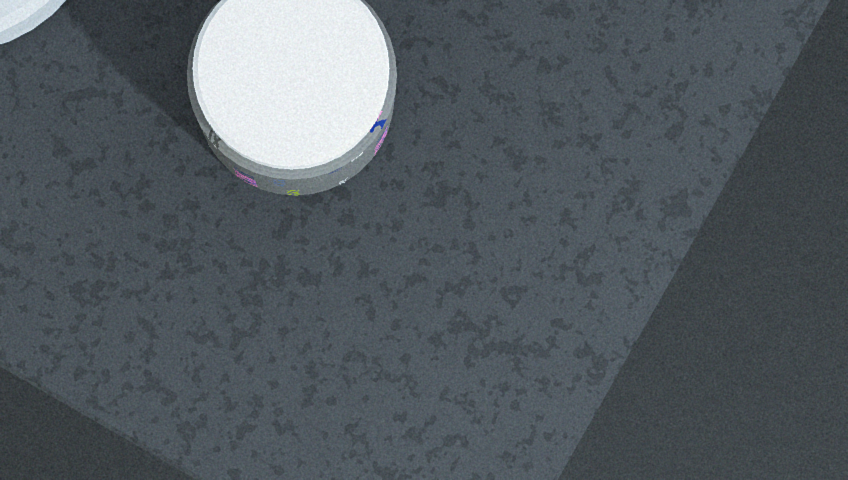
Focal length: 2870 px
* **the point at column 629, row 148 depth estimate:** 1170 mm
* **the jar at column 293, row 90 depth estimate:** 1073 mm
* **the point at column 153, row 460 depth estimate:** 1805 mm
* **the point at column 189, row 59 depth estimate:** 1092 mm
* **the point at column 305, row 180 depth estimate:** 1099 mm
